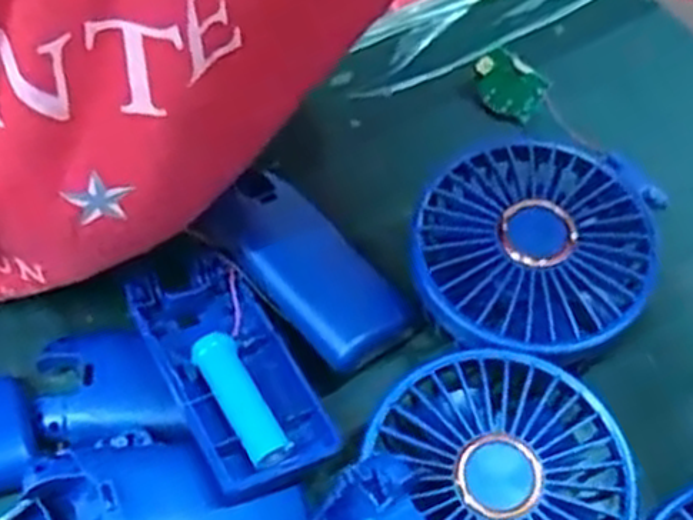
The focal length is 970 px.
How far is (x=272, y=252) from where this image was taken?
0.372 meters

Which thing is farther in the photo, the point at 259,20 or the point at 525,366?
the point at 525,366

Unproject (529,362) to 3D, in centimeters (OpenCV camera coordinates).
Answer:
(6.2, 3.5, 33.1)

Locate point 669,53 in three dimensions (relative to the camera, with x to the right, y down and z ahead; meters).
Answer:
(0.143, -0.092, 0.434)

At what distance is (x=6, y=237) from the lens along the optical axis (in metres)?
0.289

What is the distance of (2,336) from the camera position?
37.5cm

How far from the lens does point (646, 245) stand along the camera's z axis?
0.354m

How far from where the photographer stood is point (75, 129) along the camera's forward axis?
0.262 m

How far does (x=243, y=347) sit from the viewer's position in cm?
35.3

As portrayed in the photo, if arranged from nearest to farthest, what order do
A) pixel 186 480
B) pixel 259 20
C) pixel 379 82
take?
pixel 259 20, pixel 186 480, pixel 379 82

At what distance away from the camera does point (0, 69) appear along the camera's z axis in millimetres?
246

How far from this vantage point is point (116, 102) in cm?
26.0

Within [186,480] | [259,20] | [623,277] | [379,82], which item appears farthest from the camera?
[379,82]

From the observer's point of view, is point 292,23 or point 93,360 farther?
point 93,360

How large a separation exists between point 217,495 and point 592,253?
160 millimetres

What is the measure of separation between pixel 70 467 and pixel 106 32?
0.450 ft

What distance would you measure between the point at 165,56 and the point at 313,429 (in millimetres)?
145

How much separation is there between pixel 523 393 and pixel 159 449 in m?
0.124

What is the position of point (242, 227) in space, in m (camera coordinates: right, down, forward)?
(-0.041, -0.012, 0.375)

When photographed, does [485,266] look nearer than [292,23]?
No

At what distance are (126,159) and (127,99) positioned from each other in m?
0.021

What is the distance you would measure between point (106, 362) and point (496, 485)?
0.489 ft

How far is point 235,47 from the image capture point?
0.275 meters
